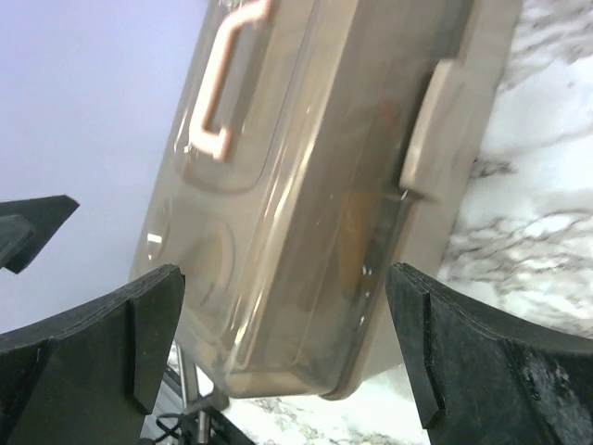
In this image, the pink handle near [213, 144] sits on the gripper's left.
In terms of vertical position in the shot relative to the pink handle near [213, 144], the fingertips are further down.
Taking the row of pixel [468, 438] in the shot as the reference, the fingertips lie above it.
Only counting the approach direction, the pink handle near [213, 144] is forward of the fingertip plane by 14.0 cm.
